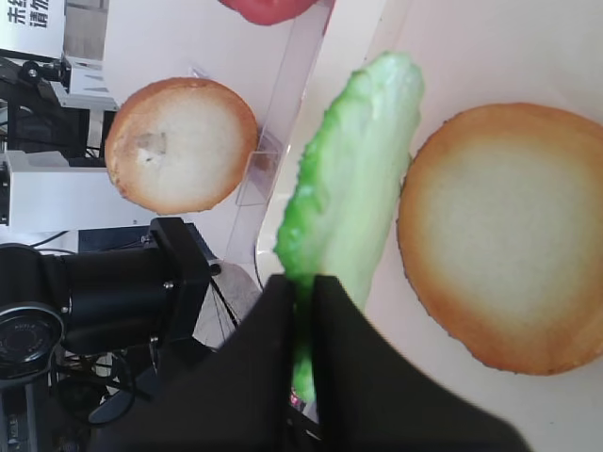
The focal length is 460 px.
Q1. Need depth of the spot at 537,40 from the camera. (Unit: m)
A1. 0.174m

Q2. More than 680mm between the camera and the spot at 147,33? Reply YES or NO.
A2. NO

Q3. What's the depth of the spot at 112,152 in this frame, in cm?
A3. 26.9cm

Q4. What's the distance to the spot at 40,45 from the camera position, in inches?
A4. 93.0in

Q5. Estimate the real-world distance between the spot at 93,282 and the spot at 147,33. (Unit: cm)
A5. 26.5cm

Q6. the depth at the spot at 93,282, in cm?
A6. 41.0cm

